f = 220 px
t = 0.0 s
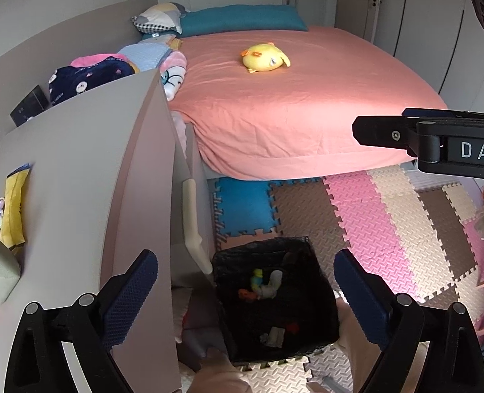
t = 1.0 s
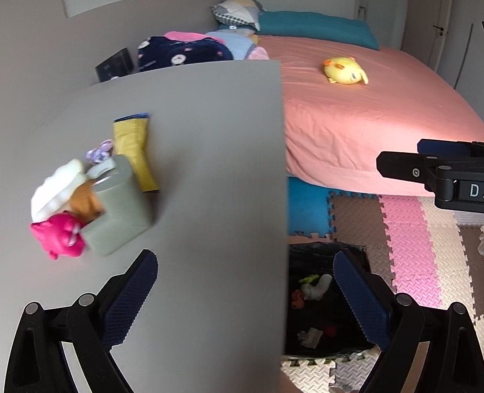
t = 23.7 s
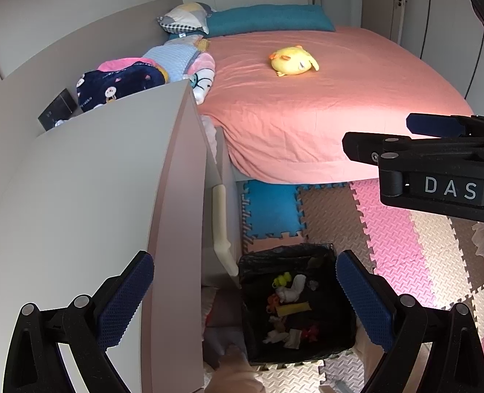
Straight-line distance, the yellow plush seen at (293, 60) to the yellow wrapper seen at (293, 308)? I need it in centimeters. 101.6cm.
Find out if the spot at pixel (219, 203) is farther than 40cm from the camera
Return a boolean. True
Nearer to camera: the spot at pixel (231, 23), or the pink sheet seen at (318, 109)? The pink sheet seen at (318, 109).
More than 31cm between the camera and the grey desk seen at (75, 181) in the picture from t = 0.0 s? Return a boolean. False
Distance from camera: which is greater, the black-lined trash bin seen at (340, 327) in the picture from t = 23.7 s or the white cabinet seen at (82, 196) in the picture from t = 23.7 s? The black-lined trash bin.
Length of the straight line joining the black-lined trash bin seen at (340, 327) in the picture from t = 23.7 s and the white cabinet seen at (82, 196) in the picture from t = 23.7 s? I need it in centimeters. 81.8cm.
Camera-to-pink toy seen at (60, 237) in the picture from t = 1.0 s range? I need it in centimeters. 12.9cm.
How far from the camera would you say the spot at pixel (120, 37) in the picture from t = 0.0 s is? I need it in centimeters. 102.1cm.
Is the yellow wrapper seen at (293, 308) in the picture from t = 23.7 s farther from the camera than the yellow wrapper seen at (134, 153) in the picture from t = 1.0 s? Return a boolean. True
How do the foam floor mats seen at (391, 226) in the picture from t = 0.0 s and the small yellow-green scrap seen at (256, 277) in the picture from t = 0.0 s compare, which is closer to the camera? The small yellow-green scrap.
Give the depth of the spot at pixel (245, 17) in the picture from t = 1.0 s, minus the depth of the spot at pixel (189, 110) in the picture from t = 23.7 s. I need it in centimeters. 97.7cm.
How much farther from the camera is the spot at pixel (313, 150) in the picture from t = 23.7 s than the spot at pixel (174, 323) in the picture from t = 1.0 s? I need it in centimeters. 74.3cm.
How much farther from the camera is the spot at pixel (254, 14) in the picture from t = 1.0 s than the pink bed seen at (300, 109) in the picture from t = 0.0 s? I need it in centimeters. 60.8cm.
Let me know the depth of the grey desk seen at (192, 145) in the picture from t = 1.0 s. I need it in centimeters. 23.1cm.
